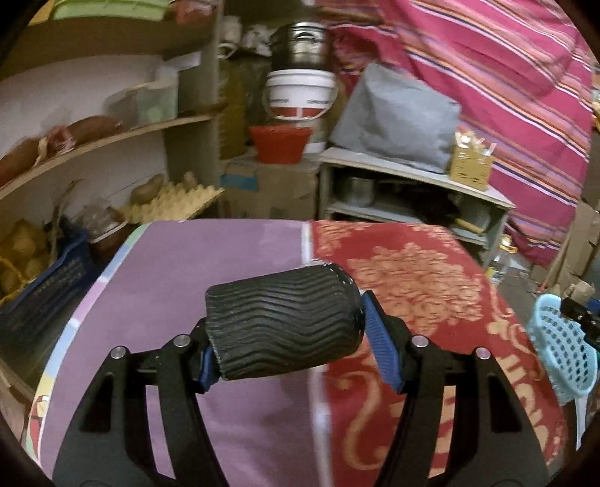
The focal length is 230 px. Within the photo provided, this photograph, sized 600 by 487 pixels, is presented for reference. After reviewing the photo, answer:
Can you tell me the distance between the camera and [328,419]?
163 mm

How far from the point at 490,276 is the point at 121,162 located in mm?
1633

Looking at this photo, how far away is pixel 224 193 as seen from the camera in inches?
31.19

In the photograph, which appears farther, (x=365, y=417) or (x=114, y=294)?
(x=114, y=294)

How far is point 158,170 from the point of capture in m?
0.750

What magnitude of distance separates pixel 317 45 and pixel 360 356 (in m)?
1.001

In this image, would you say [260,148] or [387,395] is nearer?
[387,395]

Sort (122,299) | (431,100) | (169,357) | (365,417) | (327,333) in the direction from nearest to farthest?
(169,357), (327,333), (365,417), (122,299), (431,100)

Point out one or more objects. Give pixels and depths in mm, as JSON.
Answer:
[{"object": "egg tray", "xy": [172, 202], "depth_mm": 652}, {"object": "table", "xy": [188, 262], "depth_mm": 341}, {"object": "black ribbed paper cup", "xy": [282, 320], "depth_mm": 91}]

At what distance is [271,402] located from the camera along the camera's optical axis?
0.176 meters

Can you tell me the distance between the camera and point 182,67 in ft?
1.801

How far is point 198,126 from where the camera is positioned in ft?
2.187

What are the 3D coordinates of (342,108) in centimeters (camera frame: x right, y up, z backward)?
(18.8, 58.3, -90.6)

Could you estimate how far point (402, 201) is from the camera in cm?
94.5

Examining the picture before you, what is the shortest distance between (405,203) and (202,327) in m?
1.000

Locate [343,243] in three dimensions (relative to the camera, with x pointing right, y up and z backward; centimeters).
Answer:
(7.6, -0.9, -40.1)

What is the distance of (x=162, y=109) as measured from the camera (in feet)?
1.618

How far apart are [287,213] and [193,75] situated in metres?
0.585
